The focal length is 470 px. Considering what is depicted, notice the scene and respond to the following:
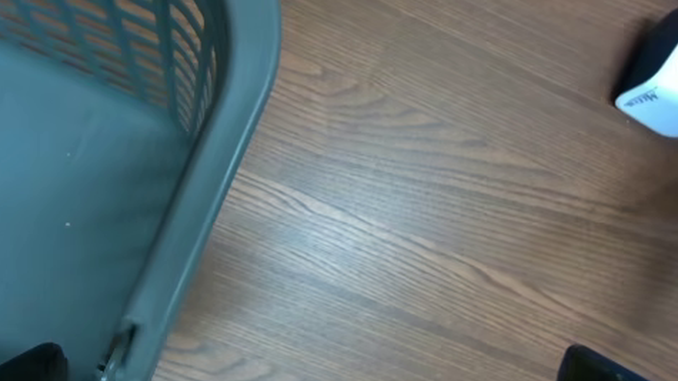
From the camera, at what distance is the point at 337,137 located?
1.491 feet

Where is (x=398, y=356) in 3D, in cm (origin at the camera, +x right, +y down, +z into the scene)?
(5.7, 16.0, 44.7)

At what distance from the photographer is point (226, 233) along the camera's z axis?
420 millimetres

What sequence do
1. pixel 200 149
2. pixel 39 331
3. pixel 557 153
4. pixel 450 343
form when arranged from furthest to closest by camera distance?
pixel 557 153, pixel 450 343, pixel 39 331, pixel 200 149

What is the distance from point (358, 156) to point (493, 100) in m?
0.158

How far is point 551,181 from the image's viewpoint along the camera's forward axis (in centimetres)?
50.4

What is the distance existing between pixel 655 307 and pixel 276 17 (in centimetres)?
54.5

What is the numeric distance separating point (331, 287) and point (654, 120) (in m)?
0.393

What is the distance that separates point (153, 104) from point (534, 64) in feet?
1.286

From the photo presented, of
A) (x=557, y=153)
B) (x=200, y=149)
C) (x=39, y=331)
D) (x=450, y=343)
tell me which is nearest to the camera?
(x=200, y=149)

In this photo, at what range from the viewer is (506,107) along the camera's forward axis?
500 mm

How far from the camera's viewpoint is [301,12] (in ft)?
1.506

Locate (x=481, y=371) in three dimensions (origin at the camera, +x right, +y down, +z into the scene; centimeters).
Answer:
(14.2, 18.1, 46.5)

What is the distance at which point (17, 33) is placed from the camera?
32.6cm

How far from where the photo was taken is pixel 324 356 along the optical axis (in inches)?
16.93

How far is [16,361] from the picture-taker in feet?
0.254

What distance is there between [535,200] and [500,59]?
0.153m

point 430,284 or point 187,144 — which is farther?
point 430,284

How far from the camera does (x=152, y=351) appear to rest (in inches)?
5.68

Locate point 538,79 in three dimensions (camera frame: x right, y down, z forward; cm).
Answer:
(21.2, -11.8, 51.3)

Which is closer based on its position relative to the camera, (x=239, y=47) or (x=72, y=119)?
(x=239, y=47)

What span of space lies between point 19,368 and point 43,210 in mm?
358

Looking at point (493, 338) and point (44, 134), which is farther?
point (493, 338)
